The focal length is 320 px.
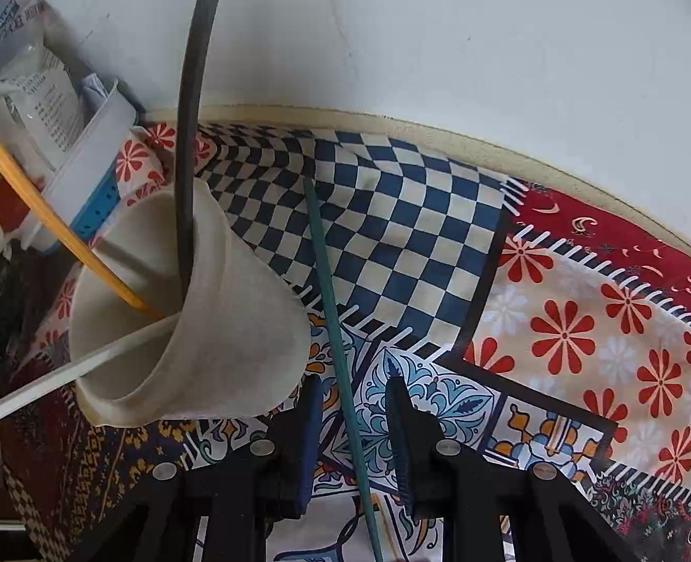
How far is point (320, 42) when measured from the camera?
12.9cm

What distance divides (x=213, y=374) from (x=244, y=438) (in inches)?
3.24

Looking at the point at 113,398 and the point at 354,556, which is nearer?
the point at 113,398

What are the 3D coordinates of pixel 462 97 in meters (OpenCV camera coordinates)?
(0.053, -0.085, 0.123)

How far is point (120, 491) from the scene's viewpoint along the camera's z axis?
0.160 m

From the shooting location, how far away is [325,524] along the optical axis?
0.421 feet

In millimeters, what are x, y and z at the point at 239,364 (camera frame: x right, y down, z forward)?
(-39, 30, 109)

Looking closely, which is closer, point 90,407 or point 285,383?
point 90,407

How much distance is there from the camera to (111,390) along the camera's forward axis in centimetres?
8.7

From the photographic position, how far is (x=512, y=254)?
158 mm

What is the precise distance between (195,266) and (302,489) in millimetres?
67

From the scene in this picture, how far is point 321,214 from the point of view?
19.4 cm

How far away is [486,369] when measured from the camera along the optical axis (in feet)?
0.459

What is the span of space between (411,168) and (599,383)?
154 mm

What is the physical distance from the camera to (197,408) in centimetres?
10.1

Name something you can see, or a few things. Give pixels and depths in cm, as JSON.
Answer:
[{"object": "patterned cloth", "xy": [619, 329], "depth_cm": 12.4}, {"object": "white cup", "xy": [235, 329], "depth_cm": 10.1}, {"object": "patchwork-patterned cloth", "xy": [593, 329], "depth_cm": 13.0}]

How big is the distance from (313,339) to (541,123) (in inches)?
6.16

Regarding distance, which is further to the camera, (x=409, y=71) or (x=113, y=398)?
(x=409, y=71)
